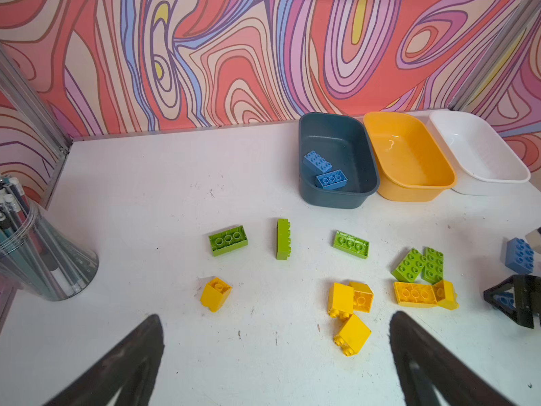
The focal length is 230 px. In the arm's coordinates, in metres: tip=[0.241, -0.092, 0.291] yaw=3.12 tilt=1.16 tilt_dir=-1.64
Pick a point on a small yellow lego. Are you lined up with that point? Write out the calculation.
Small yellow lego: at (216, 293)
Spot straight below the gripper: (252, 379)
Gap right in the picture ~ -0.060 m
Gap up in the picture ~ 0.097 m
Picture right, in the arm's axes = (cos(yaw), sin(yaw)) = (cos(3.12), sin(3.12)) = (-1.000, 0.022)
Picture up, in the arm's axes = (-sin(yaw), cos(yaw)) = (-0.022, -1.000)
Move = gap right * picture right + gap up * picture up = -0.060 * (-1.000, 0.022) + 0.097 * (-0.022, -1.000) = (0.058, -0.098) m
New position = tip + move = (0.241, -0.092) + (0.058, -0.098) = (0.299, -0.190) m
Length of the move = sqrt(0.058**2 + (-0.098)**2) = 0.114 m
Lined up (within 0.02 m)? 0.114 >= 0.02, so no
